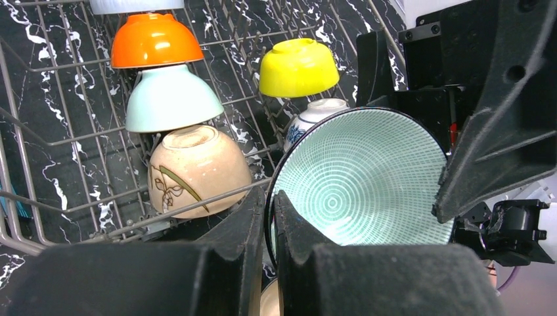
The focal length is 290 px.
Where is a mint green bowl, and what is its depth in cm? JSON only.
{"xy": [173, 103], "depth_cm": 30.8}
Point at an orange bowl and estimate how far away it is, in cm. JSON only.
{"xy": [155, 42], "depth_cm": 33.1}
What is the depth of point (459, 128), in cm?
20.3
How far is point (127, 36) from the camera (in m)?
0.333
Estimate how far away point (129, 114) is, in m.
0.321
